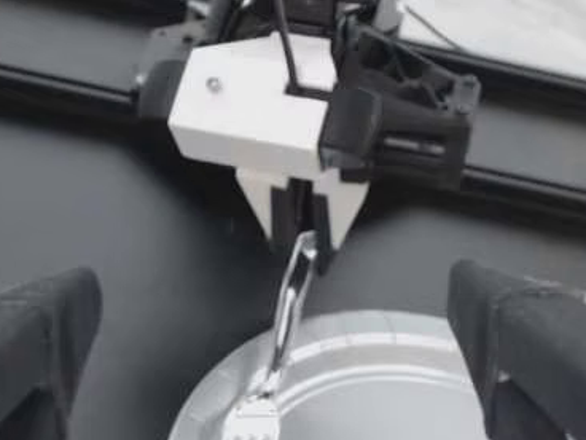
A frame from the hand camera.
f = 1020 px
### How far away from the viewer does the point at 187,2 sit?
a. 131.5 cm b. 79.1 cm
b

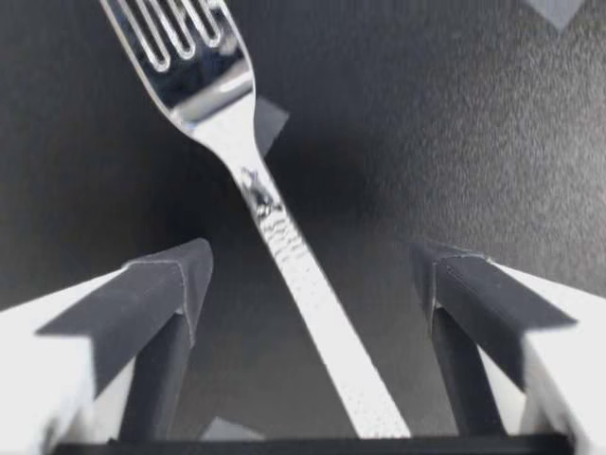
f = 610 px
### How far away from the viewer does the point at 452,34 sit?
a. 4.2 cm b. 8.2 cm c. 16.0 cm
c

